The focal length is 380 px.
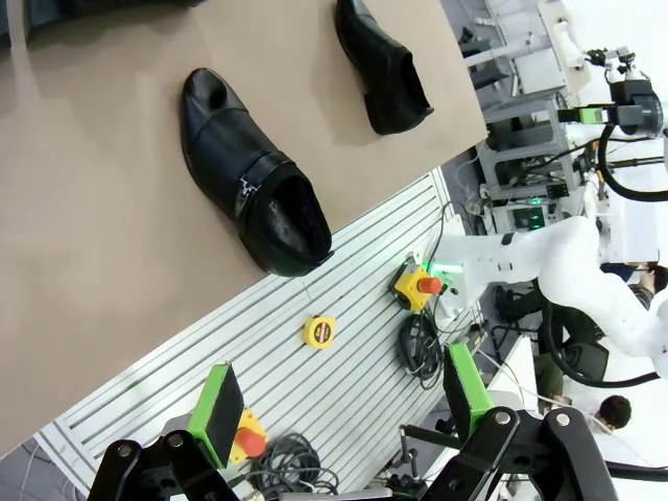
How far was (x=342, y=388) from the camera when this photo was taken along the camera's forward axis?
75.5cm

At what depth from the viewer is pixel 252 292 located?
0.62 m

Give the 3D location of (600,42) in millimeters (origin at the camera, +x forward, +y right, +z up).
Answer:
(2398, 2363, 1926)

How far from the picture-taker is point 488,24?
3.26 m

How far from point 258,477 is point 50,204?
0.54 m

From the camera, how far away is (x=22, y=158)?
28.0cm

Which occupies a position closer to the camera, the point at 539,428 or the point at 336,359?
the point at 539,428

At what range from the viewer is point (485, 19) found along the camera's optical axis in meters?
3.27

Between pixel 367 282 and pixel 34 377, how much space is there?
640 mm

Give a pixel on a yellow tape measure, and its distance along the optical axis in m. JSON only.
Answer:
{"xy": [318, 331], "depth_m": 0.689}

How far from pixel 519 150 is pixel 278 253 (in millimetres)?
2554

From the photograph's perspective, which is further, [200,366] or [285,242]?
[200,366]

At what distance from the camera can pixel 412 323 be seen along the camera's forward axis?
85.7cm

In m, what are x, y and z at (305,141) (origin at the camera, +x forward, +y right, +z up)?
(0.522, -0.045, 0.165)

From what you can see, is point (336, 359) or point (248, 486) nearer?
point (248, 486)

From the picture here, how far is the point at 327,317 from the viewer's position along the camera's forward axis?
69.8 centimetres

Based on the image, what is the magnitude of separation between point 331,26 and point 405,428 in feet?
2.44

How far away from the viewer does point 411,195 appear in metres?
0.90
